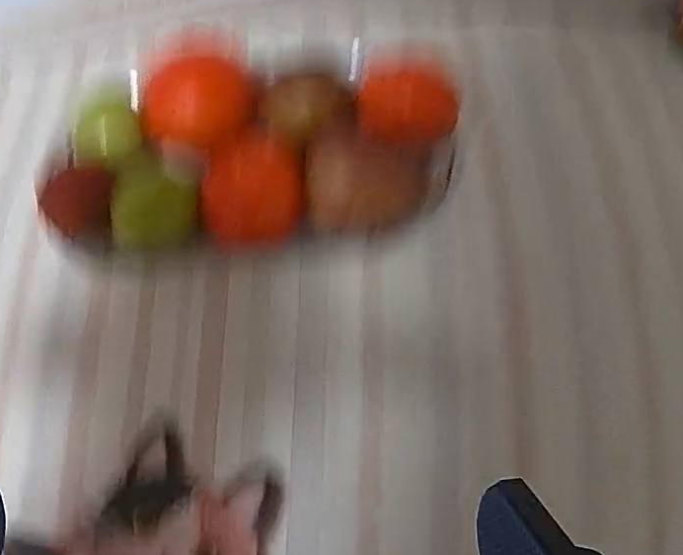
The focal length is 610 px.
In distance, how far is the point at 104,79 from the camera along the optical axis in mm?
467

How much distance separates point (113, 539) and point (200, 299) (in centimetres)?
15.7

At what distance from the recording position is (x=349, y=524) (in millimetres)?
312

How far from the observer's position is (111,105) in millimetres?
377

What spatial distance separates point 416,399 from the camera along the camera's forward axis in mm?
339

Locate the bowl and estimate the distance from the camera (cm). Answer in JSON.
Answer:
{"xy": [441, 177], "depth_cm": 36.2}

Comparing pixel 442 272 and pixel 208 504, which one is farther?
pixel 442 272

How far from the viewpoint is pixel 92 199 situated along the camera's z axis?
1.147 feet

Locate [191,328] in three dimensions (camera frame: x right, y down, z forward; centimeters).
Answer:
(-9.1, 3.1, 36.6)

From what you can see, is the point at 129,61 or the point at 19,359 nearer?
the point at 19,359

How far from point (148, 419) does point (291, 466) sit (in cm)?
9.1

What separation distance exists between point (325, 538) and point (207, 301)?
6.30 inches

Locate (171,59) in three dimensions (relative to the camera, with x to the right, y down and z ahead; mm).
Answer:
(-104, -140, 362)

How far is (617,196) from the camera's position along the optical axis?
385 mm

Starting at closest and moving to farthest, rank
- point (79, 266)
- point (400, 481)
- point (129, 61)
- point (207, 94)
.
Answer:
1. point (400, 481)
2. point (207, 94)
3. point (79, 266)
4. point (129, 61)

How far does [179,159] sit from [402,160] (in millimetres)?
137

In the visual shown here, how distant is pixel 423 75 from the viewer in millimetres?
345

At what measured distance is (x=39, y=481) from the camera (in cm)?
32.9
